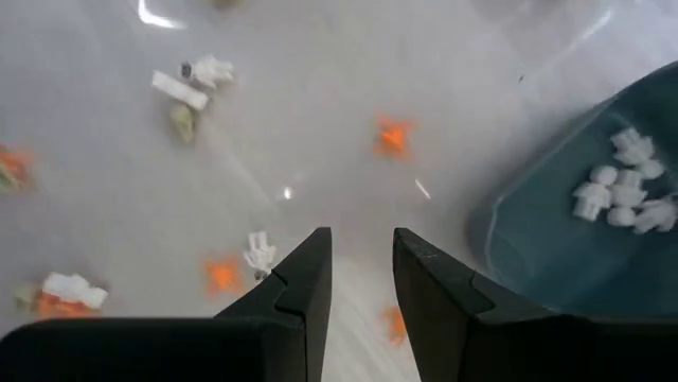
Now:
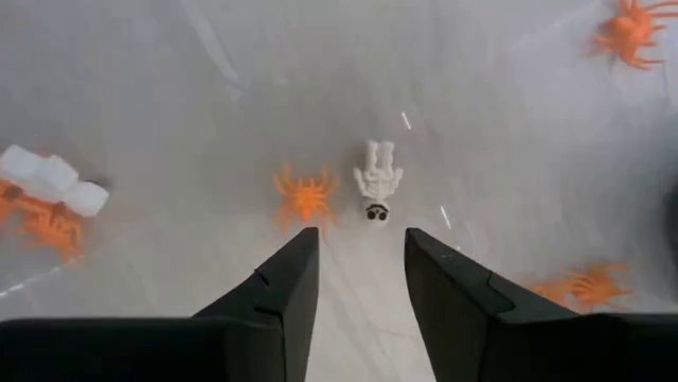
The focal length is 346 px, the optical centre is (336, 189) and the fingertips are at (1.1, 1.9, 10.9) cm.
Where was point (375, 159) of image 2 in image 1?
[254, 244]
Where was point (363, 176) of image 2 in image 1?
[249, 255]
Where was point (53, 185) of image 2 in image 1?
[75, 291]
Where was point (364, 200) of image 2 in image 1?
[253, 269]
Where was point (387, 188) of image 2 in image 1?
[265, 259]
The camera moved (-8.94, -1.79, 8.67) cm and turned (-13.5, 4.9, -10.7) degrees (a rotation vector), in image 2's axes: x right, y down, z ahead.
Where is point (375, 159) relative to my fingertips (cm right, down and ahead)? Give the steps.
Same point in image 1: (254, 244)
Lens distortion: small
With the camera's turn undone = (254, 244) rotated by (13.5, -4.9, 10.7) degrees = (221, 143)
Disparity in x = 221 - 375 = -154 px
Pixels from centre = 221 - 336 = -115 px
Depth = (focal length * move right - pixels from centre * move ahead) / disparity = (346 * (-8.94) - (-115) * 8.67) / (-154) = (-3093.24 - (-997.05)) / (-154) = -2096.19 / (-154) = 13.6 cm
Right of the camera = (x - centre x) * depth / focal length = (375 - 336) * 13.6 / 346 = 1.5 cm
Down from the camera = (y - centre y) * depth / focal length = (159 - 189) * 13.6 / 346 = -1.2 cm
Offset = (right, down, depth) - fingertips = (1.5, -1.2, 13.6) - (1.1, 1.9, 10.9) = (0.4, -3.1, 2.7) cm
Would the fingertips close on that exact spot? no
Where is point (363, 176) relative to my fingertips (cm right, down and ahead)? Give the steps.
Same point in image 1: (249, 255)
Lens distortion: small
With the camera's turn undone = (249, 255) rotated by (13.5, -4.9, 10.7) degrees = (215, 153)
Disparity in x = 215 - 363 = -148 px
Pixels from centre = 215 - 336 = -121 px
Depth = (focal length * move right - pixels from centre * move ahead) / disparity = (346 * (-8.94) - (-121) * 8.67) / (-148) = (-3093.24 - (-1049.07)) / (-148) = -2044.17 / (-148) = 13.8 cm
Right of the camera = (x - centre x) * depth / focal length = (363 - 336) * 13.8 / 346 = 1.1 cm
Down from the camera = (y - centre y) * depth / focal length = (176 - 189) * 13.8 / 346 = -0.5 cm
Offset = (right, down, depth) - fingertips = (1.1, -0.5, 13.8) - (1.1, 1.9, 10.9) = (0.0, -2.4, 2.9) cm
Would the fingertips close on that exact spot? no
